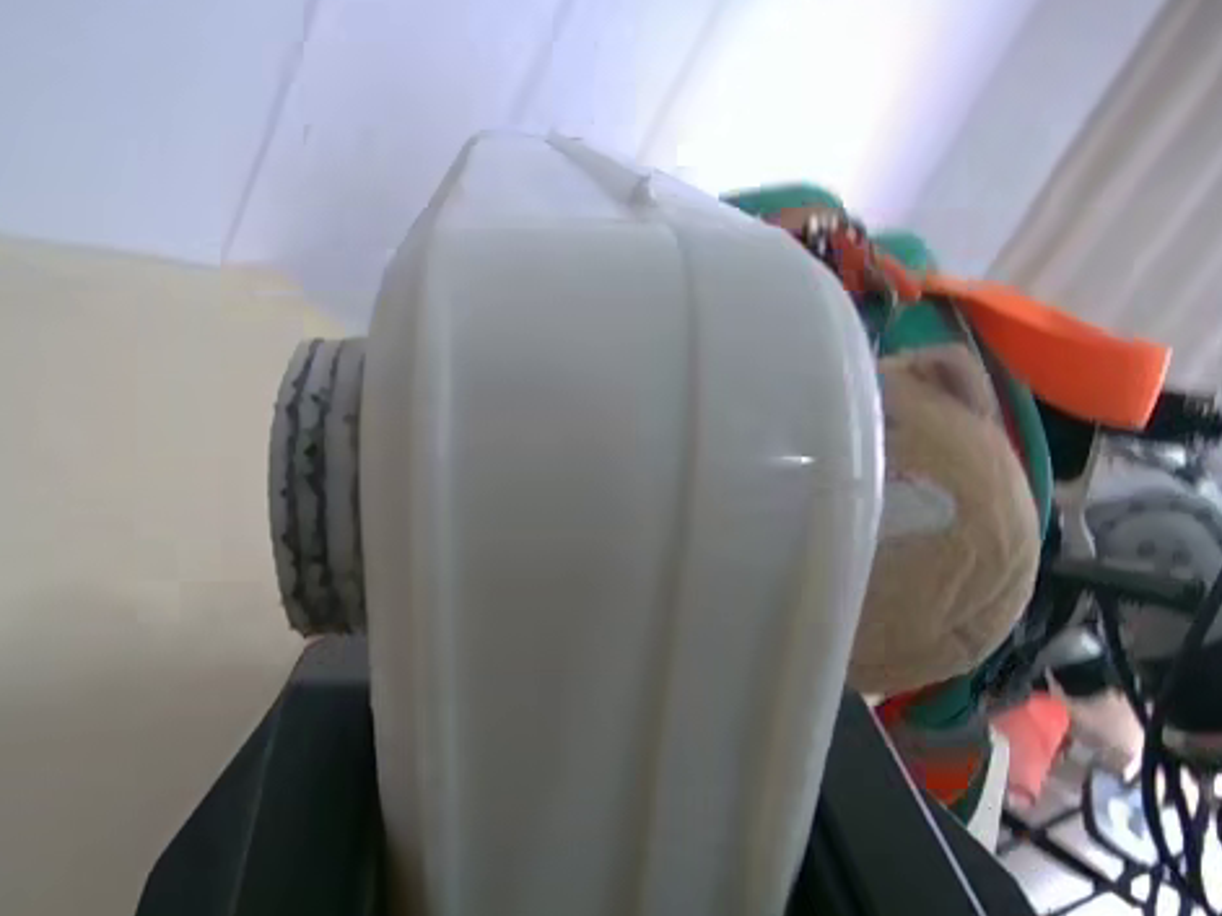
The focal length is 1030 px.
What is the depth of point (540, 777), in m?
0.06
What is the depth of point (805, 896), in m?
0.06
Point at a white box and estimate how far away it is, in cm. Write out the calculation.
Position in the image: (600, 611)
Edges: (372, 668), (844, 668)
Size in pixels = 844 - 372 = 472 px
Actual size: about 2.7 cm
Depth = focal length * actual size / size in pixels = 1030 * 2.7 / 472 = 5.9 cm
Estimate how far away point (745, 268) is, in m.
0.06
